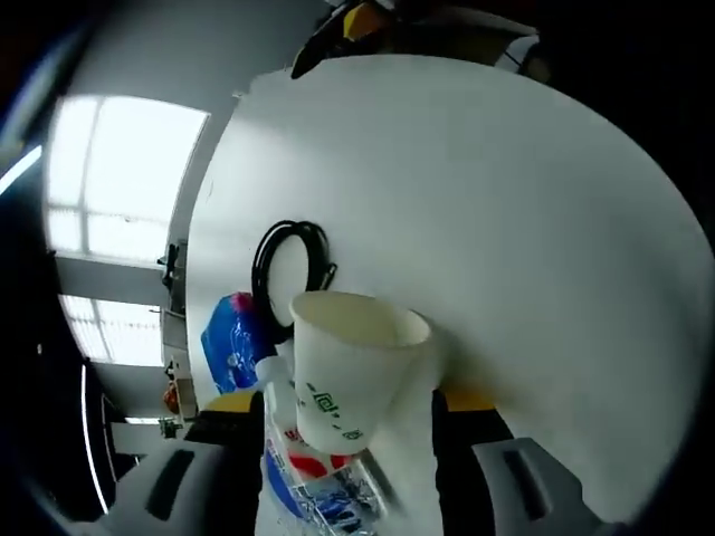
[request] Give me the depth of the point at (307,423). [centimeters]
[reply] 12.4 centimeters
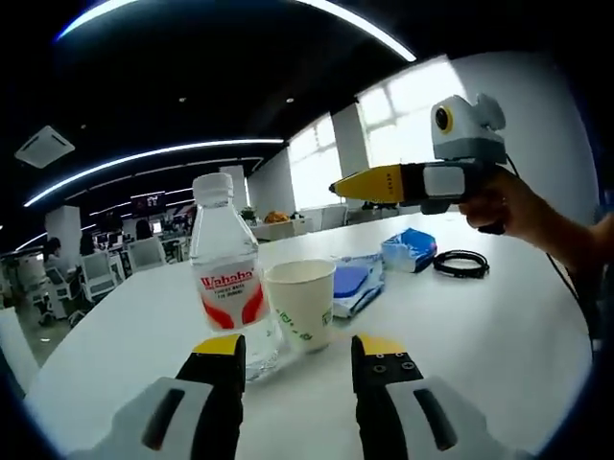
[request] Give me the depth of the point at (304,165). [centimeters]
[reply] 470.0 centimeters
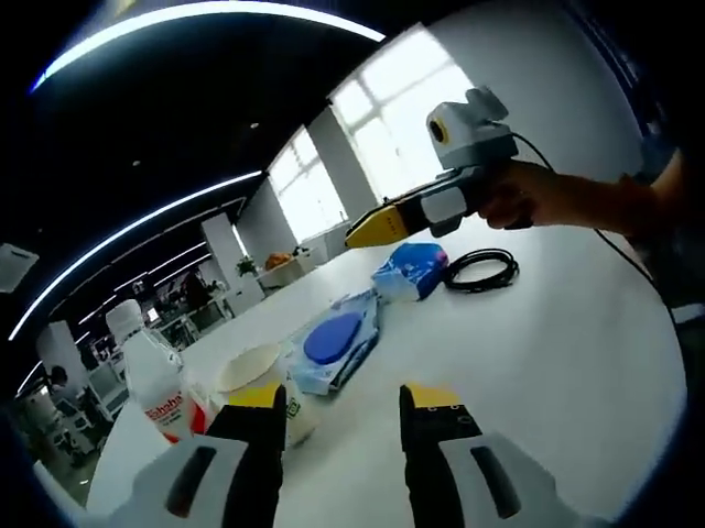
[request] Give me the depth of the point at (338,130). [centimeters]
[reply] 275.9 centimeters
